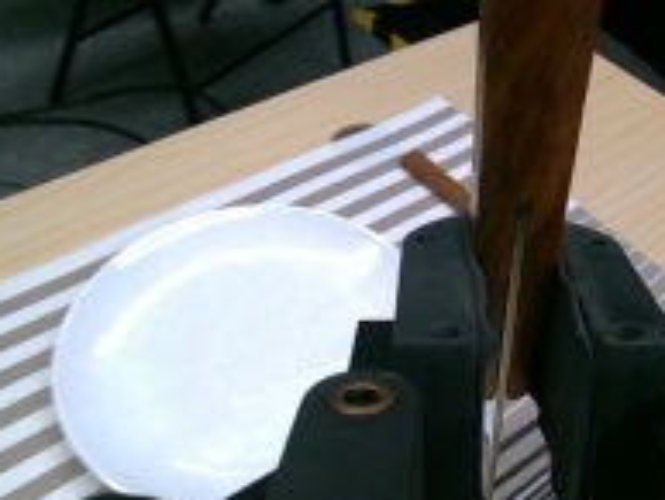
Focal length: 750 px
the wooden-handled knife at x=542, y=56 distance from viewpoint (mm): 70
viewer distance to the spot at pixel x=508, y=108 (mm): 75
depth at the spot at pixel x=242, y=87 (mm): 1638
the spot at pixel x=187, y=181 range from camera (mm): 517
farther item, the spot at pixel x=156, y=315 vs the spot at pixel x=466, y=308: spot at pixel x=156, y=315
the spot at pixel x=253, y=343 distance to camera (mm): 419
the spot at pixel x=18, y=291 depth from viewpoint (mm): 452
